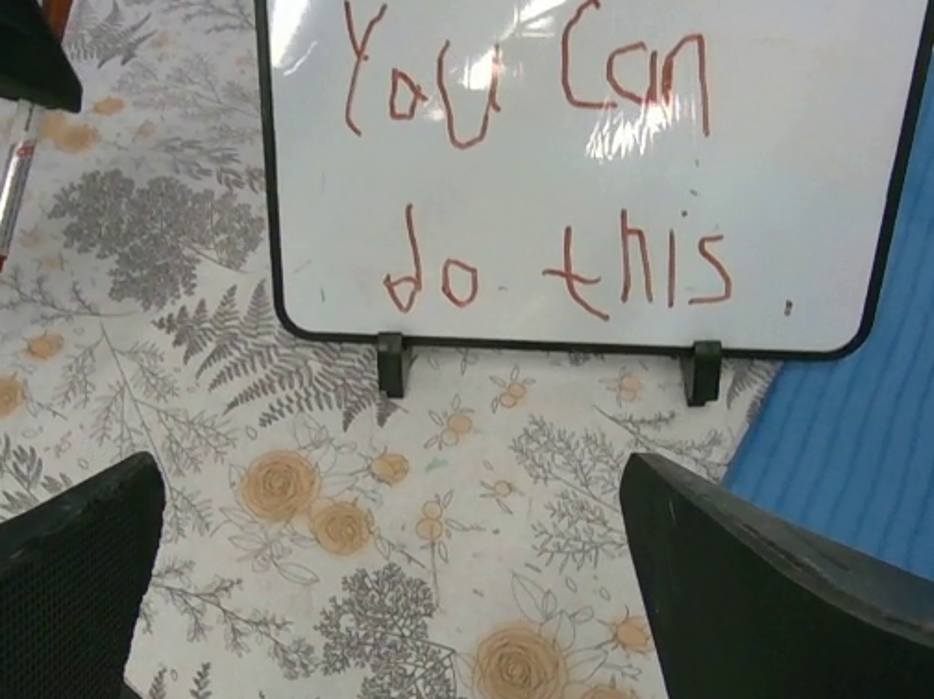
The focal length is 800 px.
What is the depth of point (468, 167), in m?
0.39
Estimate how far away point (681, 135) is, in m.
0.36
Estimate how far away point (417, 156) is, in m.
0.39
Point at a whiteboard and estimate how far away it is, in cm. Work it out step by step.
Pixel: (590, 106)
Edge pixels: (265, 139), (909, 139)
Apparent size = 909 - 265 = 644 px
Actual size: about 29.6 cm
Distance from the camera = focal length * actual size / apparent size = 800 * 29.6 / 644 = 36.8 cm
